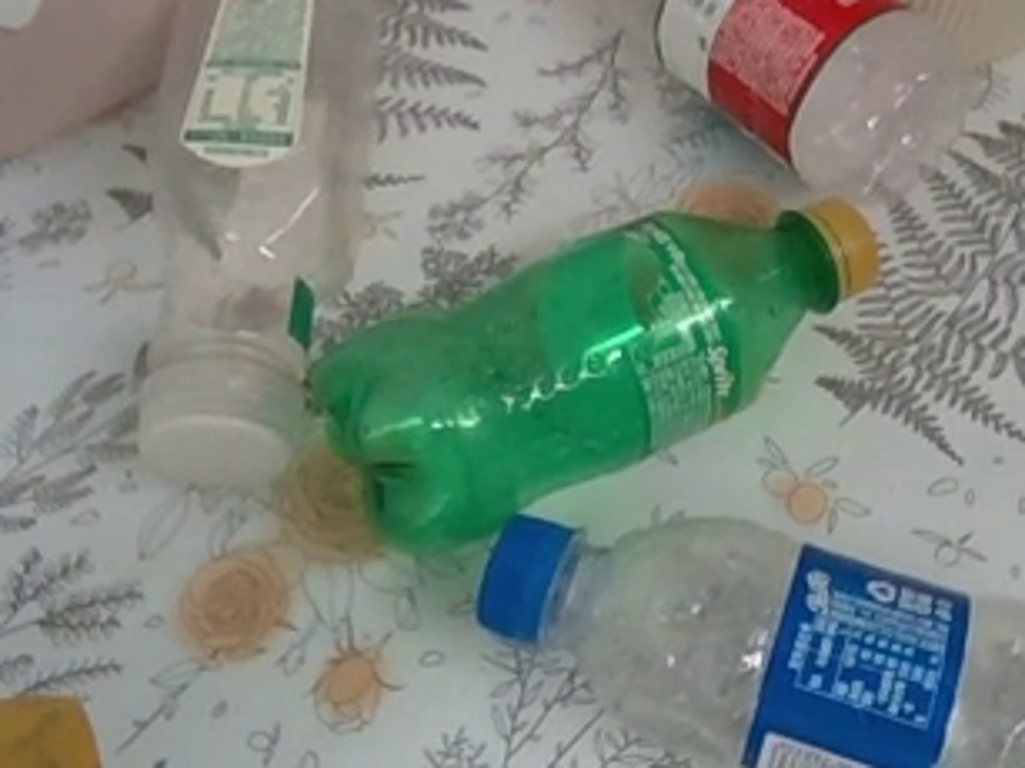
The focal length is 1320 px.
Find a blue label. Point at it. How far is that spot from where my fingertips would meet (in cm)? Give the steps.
Where the fingertips would meet: pixel (676, 757), depth ~ 9.3 cm
Blue label: pixel (859, 682), depth ~ 29.0 cm
Ahead = object depth - fingertip depth = 29.0 - 9.3 = 19.7 cm
Right of the fingertips ~ 4.4 cm
Down from the fingertips ~ 5.7 cm
Distance = sqrt(ahead**2 + right**2 + down**2) = sqrt(19.7**2 + 4.4**2 + 5.7**2) = 21.0 cm
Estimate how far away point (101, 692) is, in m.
0.327
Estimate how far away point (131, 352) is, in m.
0.385
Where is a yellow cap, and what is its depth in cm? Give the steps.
Pixel: (839, 225)
Opposite edges: (827, 201), (868, 288)
Apparent size = sqrt((868 - 827)**2 + (288 - 201)**2) = 96 px
Physical size ~ 2.8 cm
Depth = focal length * physical size / apparent size = 1320 * 2.8 / 96 = 38.5 cm
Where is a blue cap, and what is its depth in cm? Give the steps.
Pixel: (519, 582)
Opposite edges: (500, 636), (544, 521)
Apparent size = sqrt((544 - 500)**2 + (636 - 521)**2) = 123 px
Physical size ~ 3.0 cm
Depth = focal length * physical size / apparent size = 1320 * 3.0 / 123 = 32.2 cm
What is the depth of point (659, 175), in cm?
44.3
